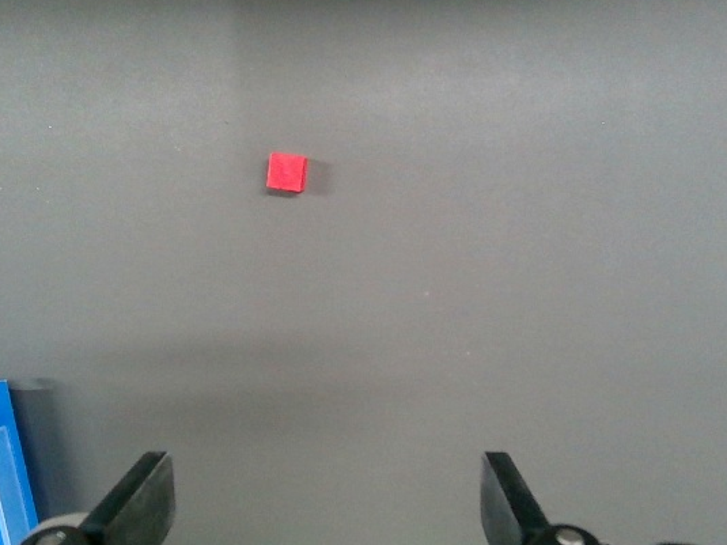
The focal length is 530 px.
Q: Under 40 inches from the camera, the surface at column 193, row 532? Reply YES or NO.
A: YES
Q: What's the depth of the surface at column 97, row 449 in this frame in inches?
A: approximately 25.3 inches
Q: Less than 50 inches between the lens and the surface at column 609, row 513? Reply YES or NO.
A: YES
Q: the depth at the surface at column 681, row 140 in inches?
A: approximately 22.5 inches
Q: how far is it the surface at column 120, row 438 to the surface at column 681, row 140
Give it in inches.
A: approximately 29.0 inches
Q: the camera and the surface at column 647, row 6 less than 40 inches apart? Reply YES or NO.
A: YES
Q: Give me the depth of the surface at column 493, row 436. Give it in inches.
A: approximately 25.0 inches
